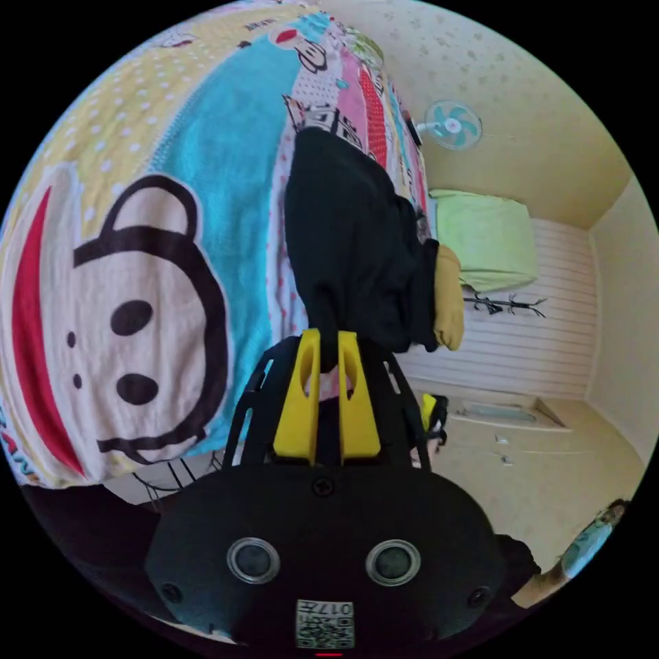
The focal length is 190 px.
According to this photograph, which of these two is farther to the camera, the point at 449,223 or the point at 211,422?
the point at 449,223

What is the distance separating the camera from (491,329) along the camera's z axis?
1776mm

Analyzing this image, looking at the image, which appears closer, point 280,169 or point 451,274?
point 280,169

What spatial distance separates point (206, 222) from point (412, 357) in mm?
2502

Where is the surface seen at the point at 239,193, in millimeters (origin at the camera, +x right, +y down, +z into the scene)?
(-67, -103, 108)

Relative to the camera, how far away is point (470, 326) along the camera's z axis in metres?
1.902

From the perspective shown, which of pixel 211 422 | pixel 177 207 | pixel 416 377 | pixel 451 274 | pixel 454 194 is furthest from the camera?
pixel 416 377

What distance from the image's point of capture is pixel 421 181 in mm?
797

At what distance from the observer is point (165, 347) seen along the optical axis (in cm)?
8.6

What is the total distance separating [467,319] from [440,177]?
5.106 ft

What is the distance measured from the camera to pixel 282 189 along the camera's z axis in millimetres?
144

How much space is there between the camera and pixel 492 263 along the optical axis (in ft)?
4.730

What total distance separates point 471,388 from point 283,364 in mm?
2555

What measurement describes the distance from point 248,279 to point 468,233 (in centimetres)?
218.1

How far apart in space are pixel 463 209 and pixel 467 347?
1525mm

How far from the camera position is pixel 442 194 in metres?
1.493

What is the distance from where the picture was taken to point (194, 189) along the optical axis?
0.267 ft

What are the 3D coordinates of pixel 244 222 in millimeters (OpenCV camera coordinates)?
(-64, -83, 118)

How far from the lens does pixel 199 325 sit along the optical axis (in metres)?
0.103

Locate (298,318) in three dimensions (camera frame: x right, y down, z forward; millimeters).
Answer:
(-30, -16, 176)

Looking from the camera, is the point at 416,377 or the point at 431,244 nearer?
the point at 431,244

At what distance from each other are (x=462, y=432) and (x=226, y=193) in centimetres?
179.3

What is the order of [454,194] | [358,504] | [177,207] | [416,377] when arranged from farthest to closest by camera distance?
[416,377] → [454,194] → [177,207] → [358,504]
